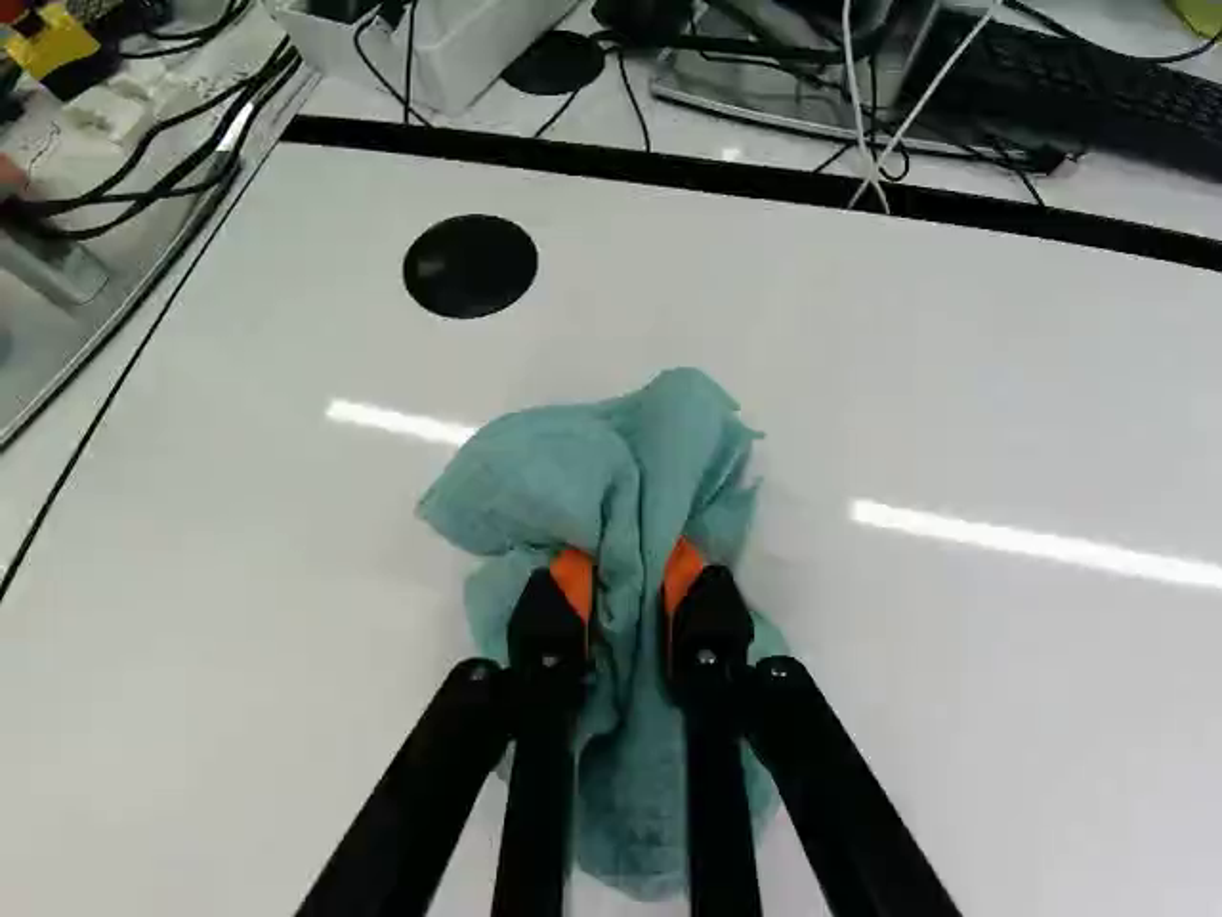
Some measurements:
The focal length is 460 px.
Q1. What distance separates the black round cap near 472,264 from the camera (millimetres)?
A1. 297mm

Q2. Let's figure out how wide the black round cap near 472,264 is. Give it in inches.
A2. 3.4in

